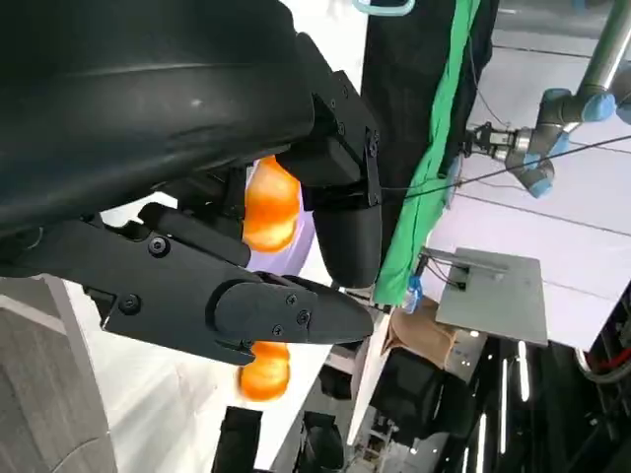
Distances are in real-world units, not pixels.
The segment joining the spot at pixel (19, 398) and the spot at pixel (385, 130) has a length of 1.105 m.
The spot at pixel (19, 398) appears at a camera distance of 0.956 m.
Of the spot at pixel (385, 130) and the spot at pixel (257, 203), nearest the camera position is the spot at pixel (257, 203).
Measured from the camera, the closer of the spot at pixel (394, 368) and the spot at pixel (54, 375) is the spot at pixel (54, 375).
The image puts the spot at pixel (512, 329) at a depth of 1.290 m.
